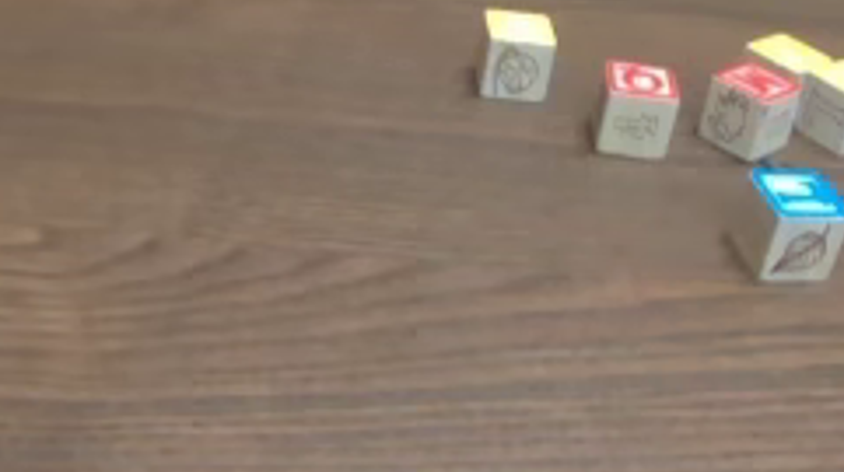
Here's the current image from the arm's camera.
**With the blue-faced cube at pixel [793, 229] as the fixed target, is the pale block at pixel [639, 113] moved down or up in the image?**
down

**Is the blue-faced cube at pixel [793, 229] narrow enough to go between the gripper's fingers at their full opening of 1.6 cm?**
no

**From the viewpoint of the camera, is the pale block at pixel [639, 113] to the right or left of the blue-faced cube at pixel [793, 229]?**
left

